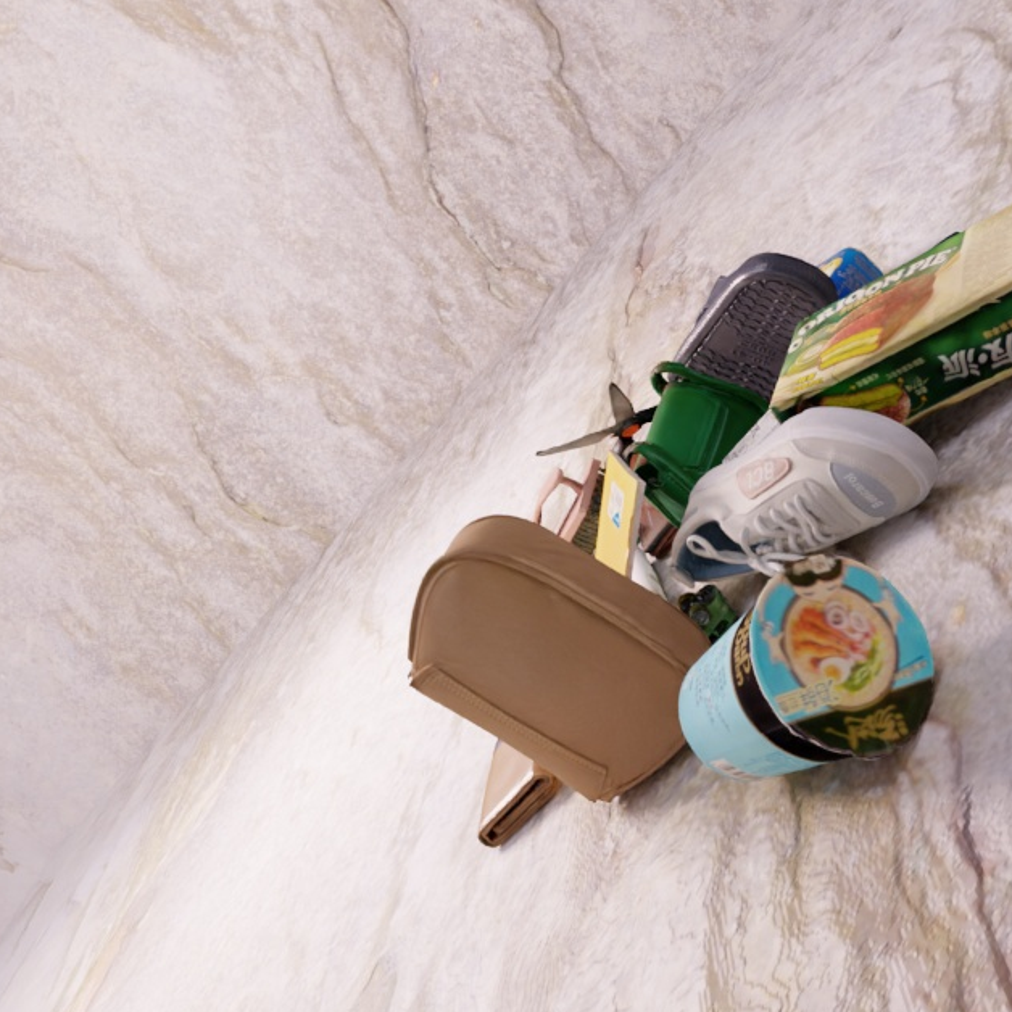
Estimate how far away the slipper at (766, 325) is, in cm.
123.6
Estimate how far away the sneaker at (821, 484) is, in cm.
98.6
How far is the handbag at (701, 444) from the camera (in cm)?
120.0
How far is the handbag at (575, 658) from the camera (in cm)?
99.5
